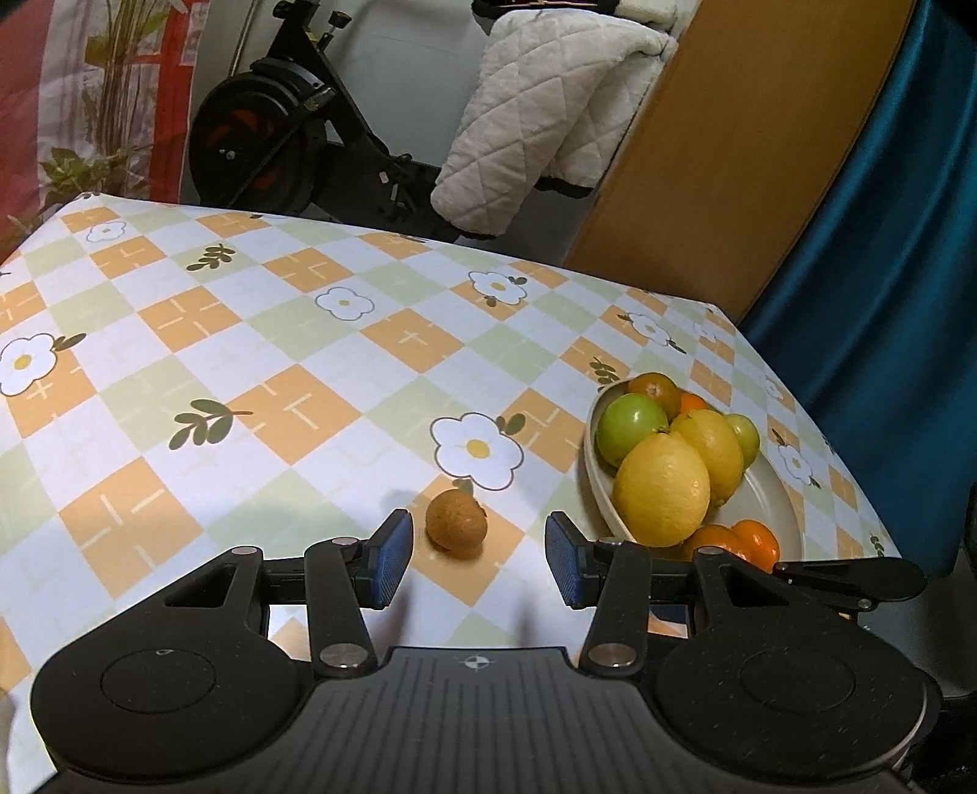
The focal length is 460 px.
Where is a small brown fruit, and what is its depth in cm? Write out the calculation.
Position in the image: (457, 520)
Opposite edges: (428, 507), (485, 535)
Size in pixels = √((485 - 428)² + (535 - 507)²) = 64 px
Actual size ≈ 2.9 cm
Depth = focal length × actual size / size in pixels = 460 × 2.9 / 64 = 20.8 cm
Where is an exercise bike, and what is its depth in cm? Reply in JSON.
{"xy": [275, 135], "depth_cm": 88.8}
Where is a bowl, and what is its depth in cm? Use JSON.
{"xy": [590, 452], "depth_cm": 25.1}
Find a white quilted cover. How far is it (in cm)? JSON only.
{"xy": [538, 104], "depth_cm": 63.2}
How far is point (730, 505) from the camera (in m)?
0.30
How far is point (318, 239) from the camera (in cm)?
36.9
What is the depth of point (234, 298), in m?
0.28
